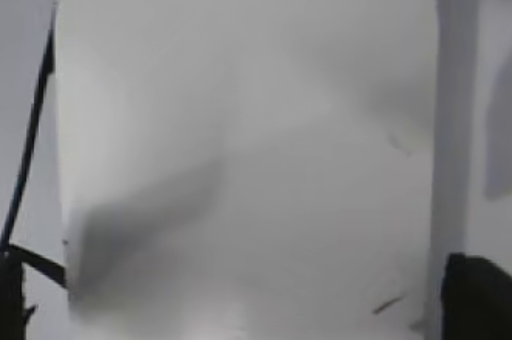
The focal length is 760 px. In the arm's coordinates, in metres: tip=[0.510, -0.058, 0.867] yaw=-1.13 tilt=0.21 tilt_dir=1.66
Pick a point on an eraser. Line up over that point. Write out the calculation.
Eraser: at (240, 226)
Spot straight below the gripper: (231, 299)
Error right in the picture ≈ 0.001 m
Error up in the picture ≈ 0.013 m
Picture right, in the arm's axes = (cos(yaw), sin(yaw)) = (cos(-1.13), sin(-1.13)) = (0.427, -0.904)
Picture up, in the arm's axes = (-sin(yaw), cos(yaw)) = (0.904, 0.427)
Move = error right · picture right + error up · picture up = 0.001 · (0.427, -0.904) + 0.013 · (0.904, 0.427) = (0.012, 0.005) m
Goal = tip + move = (0.510, -0.058) + (0.012, 0.005) = (0.522, -0.053) m
Length of the move = √(0.012² + 0.005²) = 0.013 m
Lined up already (within 0.02 m)? 0.013 < 0.02, so yes
